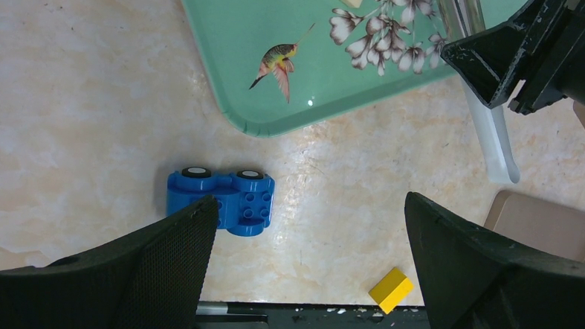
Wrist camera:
what sideways move puts the gripper in line with the yellow block near (x=395, y=286)? Give it in m.
right by 0.105
The yellow block near (x=395, y=286): how far in front of the fingers, along the direction the hand points? Give it in m. Number only.
0.058
What is the forward (approach-axis) distance from the jaw tips to the green tray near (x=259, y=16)? Give it in m. Number only.
0.193
